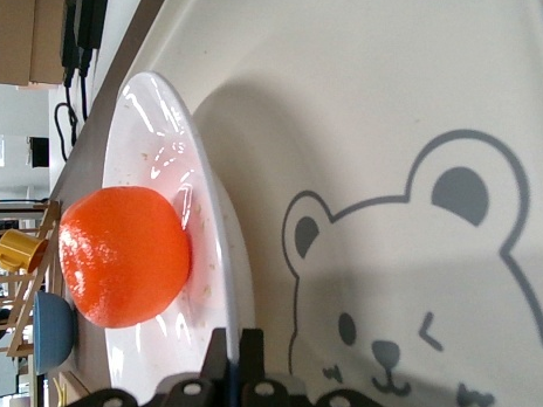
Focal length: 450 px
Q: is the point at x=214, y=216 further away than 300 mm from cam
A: No.
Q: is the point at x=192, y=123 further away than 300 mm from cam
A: No.
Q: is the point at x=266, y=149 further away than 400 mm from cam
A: No.
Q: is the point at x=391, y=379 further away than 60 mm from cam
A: Yes.
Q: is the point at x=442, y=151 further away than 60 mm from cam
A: Yes.
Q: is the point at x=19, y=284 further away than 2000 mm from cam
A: No.
